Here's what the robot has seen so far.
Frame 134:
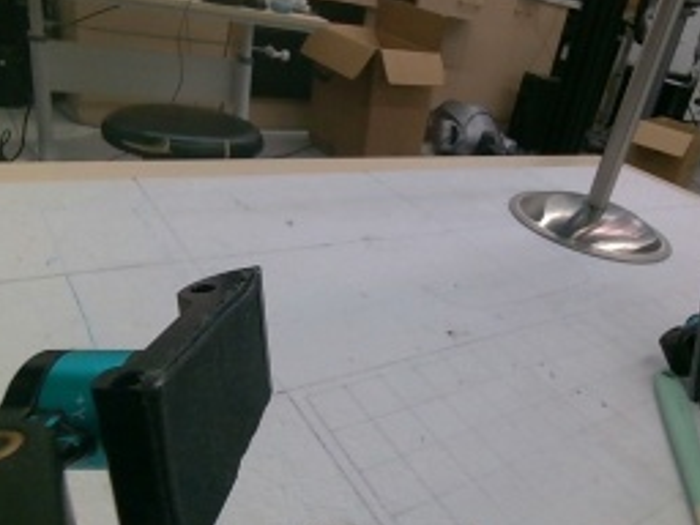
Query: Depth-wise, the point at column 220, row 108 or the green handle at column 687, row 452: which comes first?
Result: the green handle at column 687, row 452
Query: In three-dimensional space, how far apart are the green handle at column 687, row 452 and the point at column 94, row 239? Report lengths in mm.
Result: 342 mm
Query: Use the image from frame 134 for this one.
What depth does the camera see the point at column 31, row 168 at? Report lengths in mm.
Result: 451 mm
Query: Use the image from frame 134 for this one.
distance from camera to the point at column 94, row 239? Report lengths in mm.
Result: 370 mm
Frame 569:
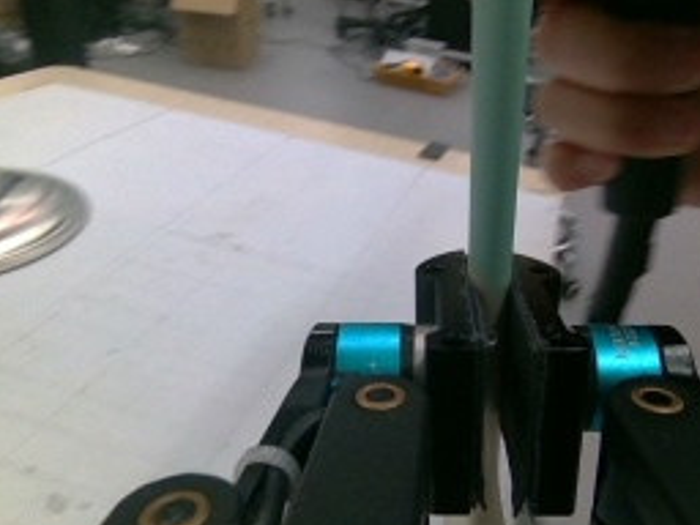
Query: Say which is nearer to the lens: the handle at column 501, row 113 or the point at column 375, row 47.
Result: the handle at column 501, row 113
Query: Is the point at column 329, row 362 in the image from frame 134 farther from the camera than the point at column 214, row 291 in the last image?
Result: no
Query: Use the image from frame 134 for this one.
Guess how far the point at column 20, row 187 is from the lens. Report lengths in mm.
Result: 421 mm
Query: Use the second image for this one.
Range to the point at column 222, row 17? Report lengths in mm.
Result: 2815 mm
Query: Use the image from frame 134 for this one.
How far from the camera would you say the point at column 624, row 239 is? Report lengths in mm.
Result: 485 mm
